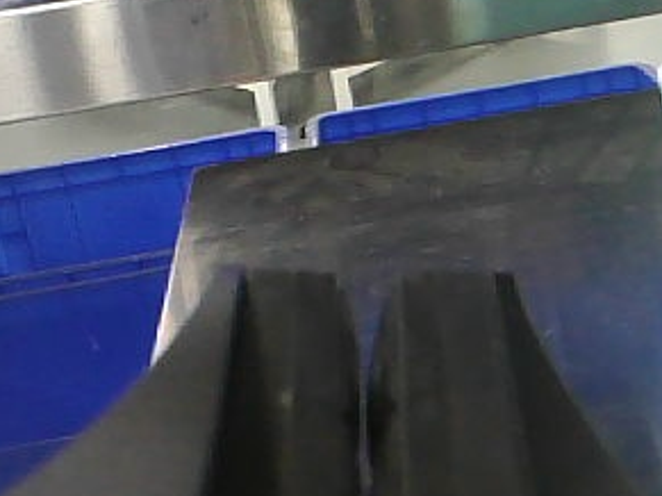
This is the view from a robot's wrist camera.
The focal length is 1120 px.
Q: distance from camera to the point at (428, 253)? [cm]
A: 48.3 cm.
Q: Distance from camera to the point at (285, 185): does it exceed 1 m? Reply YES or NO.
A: NO.
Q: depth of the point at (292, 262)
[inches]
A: 19.9 in.
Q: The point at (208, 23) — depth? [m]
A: 0.562 m.
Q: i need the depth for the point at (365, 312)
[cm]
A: 45.6 cm.
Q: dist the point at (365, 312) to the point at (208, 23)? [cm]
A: 19.1 cm.
